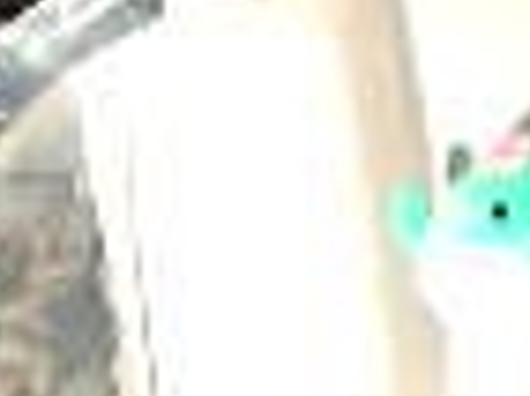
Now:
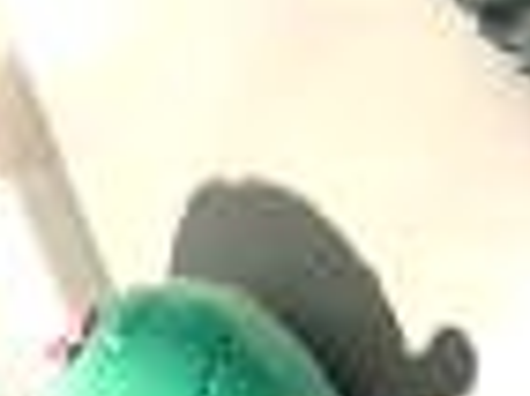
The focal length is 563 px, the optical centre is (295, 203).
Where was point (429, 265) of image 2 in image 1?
out of view
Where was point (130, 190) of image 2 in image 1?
[481, 75]
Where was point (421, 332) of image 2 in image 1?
out of view
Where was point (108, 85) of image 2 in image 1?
out of view
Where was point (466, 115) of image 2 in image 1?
out of view
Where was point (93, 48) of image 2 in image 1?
out of view
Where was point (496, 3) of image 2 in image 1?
out of view
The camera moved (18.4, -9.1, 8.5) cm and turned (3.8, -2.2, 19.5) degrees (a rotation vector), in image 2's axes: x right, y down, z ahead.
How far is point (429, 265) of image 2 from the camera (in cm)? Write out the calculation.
Same point in image 1: out of view, so can't triangulate
Depth by eye ≈ 17.9 cm
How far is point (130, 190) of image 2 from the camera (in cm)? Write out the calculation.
Same point in image 1: (481, 75)
Lens distortion: too large to triangulate
Depth by eye ≈ 27.0 cm
